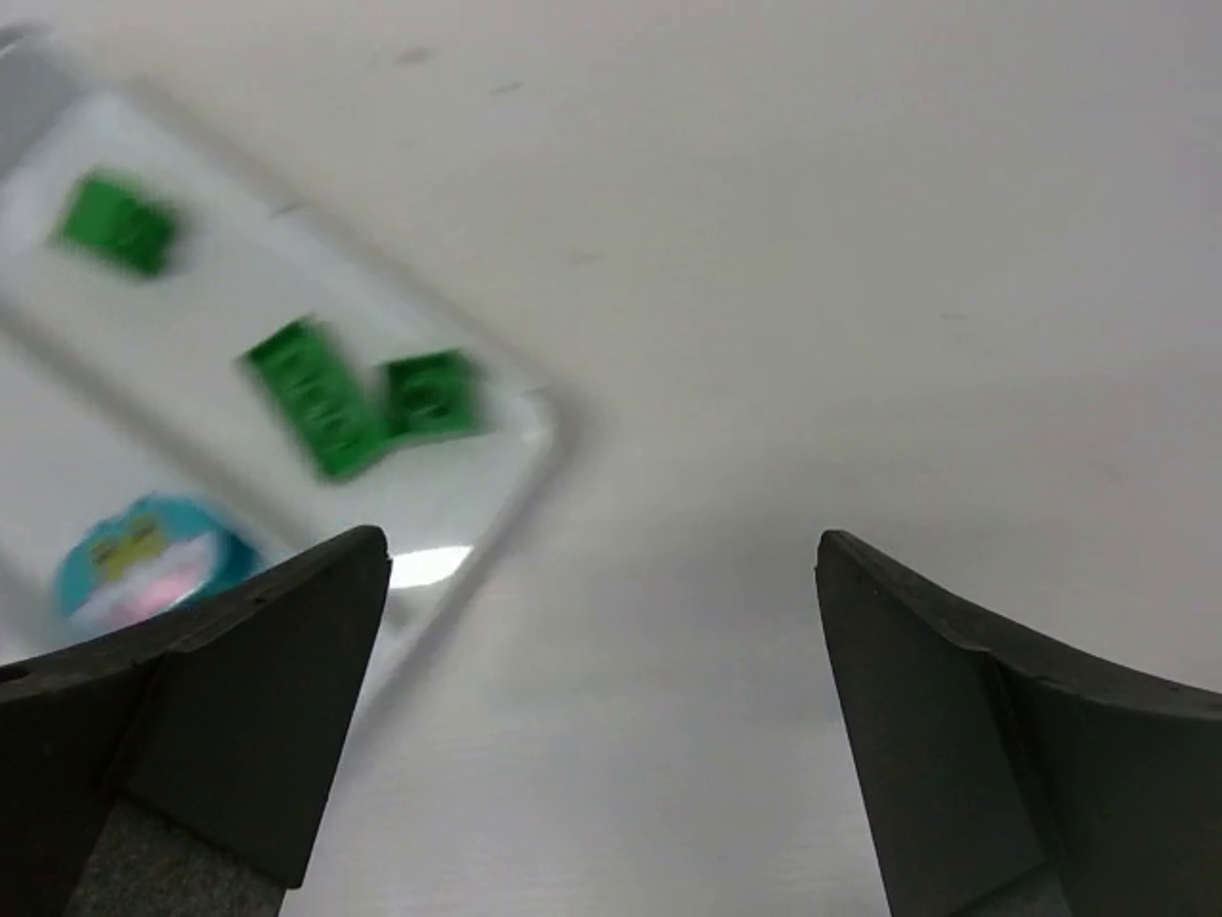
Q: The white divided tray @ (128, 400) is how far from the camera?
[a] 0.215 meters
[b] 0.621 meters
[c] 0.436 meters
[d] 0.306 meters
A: d
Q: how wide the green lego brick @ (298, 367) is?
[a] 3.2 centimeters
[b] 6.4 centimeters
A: a
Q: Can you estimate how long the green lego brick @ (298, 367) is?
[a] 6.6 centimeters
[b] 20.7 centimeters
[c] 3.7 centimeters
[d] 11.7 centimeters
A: a
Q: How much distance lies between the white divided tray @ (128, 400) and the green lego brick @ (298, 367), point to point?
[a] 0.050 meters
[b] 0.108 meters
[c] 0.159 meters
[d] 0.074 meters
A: d
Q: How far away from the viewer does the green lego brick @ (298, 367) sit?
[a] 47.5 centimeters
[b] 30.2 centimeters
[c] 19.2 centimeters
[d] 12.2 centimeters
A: b
